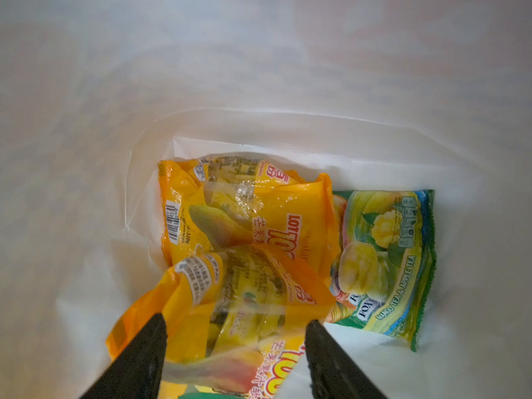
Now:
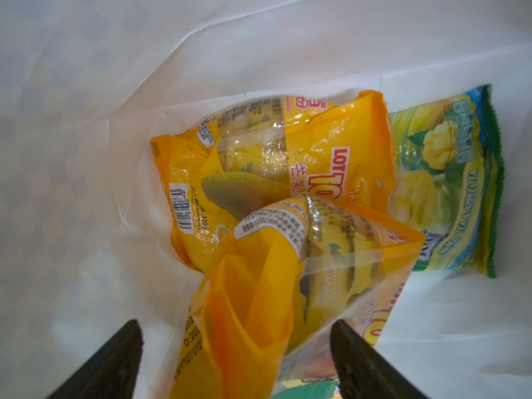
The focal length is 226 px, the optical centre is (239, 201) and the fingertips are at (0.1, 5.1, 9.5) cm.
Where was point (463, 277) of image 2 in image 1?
[394, 347]
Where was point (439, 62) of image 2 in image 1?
[395, 163]
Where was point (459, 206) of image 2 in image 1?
[396, 282]
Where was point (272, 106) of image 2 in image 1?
[248, 168]
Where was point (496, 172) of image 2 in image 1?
[431, 262]
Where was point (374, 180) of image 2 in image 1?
[325, 243]
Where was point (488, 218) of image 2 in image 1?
[419, 299]
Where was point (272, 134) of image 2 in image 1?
[244, 190]
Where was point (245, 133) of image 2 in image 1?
[225, 182]
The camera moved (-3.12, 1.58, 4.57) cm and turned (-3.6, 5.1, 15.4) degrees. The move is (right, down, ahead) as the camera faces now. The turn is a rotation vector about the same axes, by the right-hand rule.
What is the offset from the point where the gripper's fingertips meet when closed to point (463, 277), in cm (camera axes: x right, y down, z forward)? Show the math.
Same point in image 1: (394, 347)
Lens distortion: small
Corrected for the turn = (394, 347) rotated by (3.6, -5.1, -15.4) degrees = (390, 281)
Disparity in x = 390 - 463 = -73 px
Pixels from centre = 390 - 239 = 151 px
Depth = (focal length * move right - pixels from centre * move ahead) / disparity = (226 * (-3.12) - 151 * 4.57) / (-73) = (-705.12 - 690.07) / (-73) = -1395.19 / (-73) = 19.1 cm
Right of the camera: about 19.0 cm
Down from the camera: about 6.1 cm
From the fingertips = (right, down, depth) - fingertips = (19.0, 6.1, 19.1) - (0.1, 5.1, 9.5) = (18.9, 1.0, 9.6) cm
Is that point where the fingertips would close? no
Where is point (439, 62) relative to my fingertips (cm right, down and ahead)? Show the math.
Same point in image 1: (395, 163)
Lens distortion: small
Corrected for the turn = (395, 163) rotated by (3.6, -5.1, -15.4) degrees = (353, 114)
Disparity in x = 353 - 439 = -86 px
Pixels from centre = 353 - 239 = 114 px
Depth = (focal length * move right - pixels from centre * move ahead) / disparity = (226 * (-3.12) - 114 * 4.57) / (-86) = (-705.12 - 520.98) / (-86) = -1226.1 / (-86) = 14.3 cm
Right of the camera: about 12.8 cm
Down from the camera: about -8.2 cm
From the fingertips = (right, down, depth) - fingertips = (12.8, -8.2, 14.3) - (0.1, 5.1, 9.5) = (12.7, -13.3, 4.8) cm
Is that point where the fingertips would close? no
